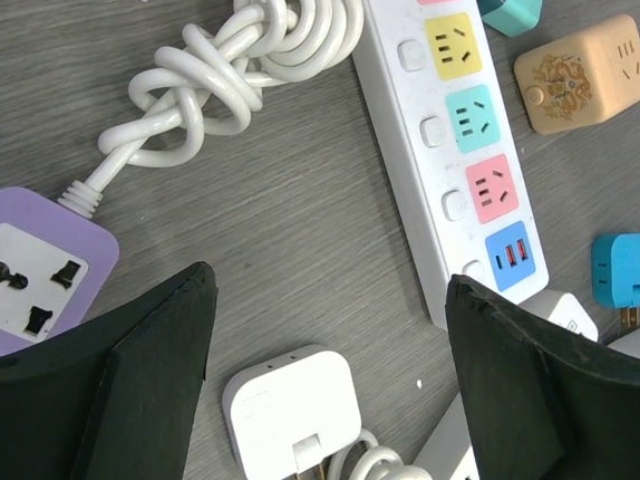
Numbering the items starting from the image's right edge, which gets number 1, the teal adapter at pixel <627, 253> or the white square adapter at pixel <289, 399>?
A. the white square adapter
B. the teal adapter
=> B
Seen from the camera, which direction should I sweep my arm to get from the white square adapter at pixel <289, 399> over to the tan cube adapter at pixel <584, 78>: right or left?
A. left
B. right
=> B
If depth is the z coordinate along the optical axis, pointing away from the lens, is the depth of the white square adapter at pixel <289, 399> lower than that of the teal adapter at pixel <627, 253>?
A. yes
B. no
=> A
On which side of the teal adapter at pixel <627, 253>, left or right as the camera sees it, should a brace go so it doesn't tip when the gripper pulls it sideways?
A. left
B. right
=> A
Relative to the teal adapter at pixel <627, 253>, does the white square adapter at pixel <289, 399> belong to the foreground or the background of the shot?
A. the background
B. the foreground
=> B
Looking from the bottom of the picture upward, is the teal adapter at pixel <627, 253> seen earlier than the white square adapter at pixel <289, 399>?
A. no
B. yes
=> A
